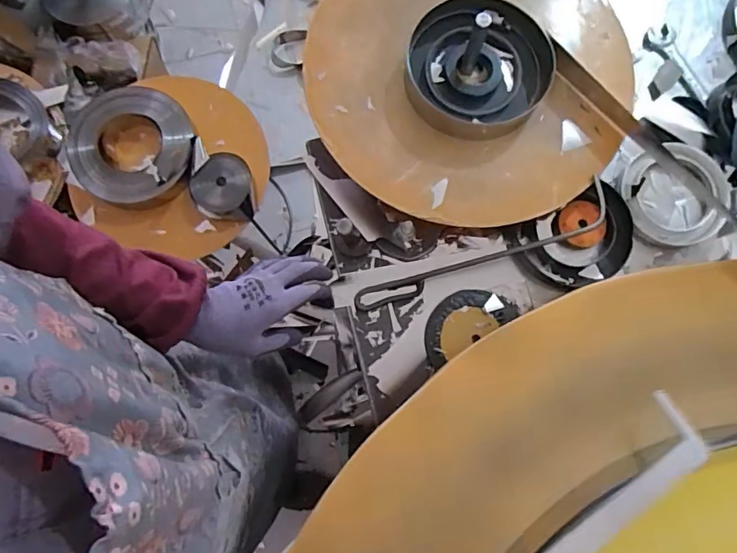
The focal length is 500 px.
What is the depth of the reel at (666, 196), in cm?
62.6
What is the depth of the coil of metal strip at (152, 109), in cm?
94.6
